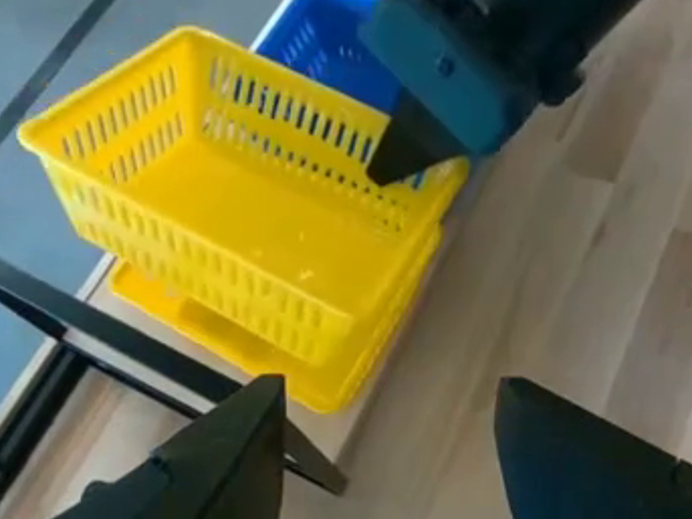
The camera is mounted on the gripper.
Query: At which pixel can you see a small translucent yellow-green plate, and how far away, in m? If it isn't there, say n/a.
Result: n/a
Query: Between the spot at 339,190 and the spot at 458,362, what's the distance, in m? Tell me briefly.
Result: They're about 0.131m apart.
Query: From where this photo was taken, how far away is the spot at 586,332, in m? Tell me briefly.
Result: Its depth is about 0.402m.
